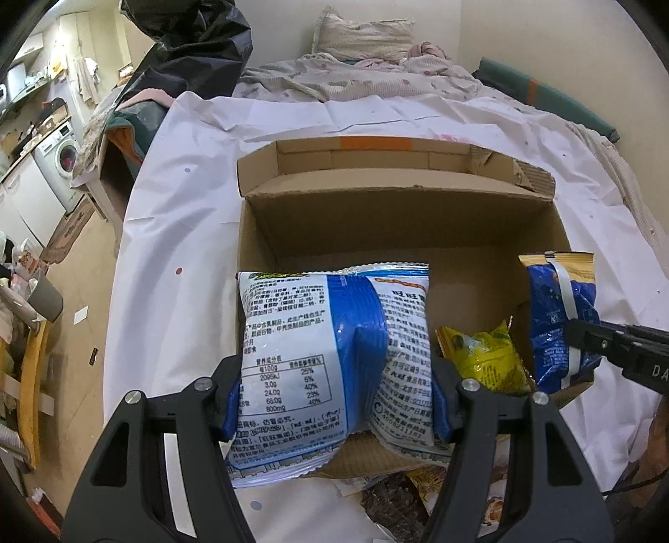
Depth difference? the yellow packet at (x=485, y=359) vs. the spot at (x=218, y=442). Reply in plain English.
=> My estimate is 118 mm.
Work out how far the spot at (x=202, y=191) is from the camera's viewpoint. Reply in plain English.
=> That's 361 mm.
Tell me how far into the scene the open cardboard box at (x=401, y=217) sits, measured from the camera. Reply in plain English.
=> The open cardboard box at (x=401, y=217) sits about 207 mm away.
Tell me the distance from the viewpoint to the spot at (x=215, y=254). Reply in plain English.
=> Approximately 311 mm.
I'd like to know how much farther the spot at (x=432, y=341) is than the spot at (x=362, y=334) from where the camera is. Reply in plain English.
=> Around 149 mm deeper.
